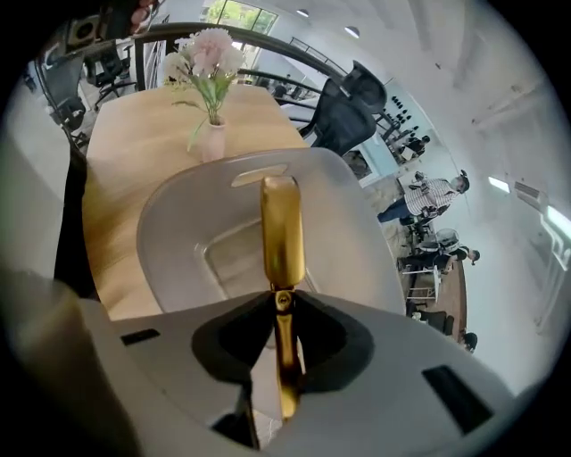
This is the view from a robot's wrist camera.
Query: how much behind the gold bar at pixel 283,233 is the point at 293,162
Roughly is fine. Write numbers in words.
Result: Ten centimetres.
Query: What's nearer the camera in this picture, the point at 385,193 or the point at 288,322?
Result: The point at 288,322.
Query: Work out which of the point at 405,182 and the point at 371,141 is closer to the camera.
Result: The point at 371,141.
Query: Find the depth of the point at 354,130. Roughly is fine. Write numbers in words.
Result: Sixty-one centimetres.
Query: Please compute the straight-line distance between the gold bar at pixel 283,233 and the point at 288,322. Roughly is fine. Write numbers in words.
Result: Five centimetres.
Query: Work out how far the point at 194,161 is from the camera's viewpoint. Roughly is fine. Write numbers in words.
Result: Thirty-one centimetres.
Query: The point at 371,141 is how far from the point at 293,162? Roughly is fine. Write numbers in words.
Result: One hundred fifty-four centimetres.
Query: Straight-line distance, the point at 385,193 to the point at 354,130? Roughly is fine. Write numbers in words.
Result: Three hundred nineteen centimetres.
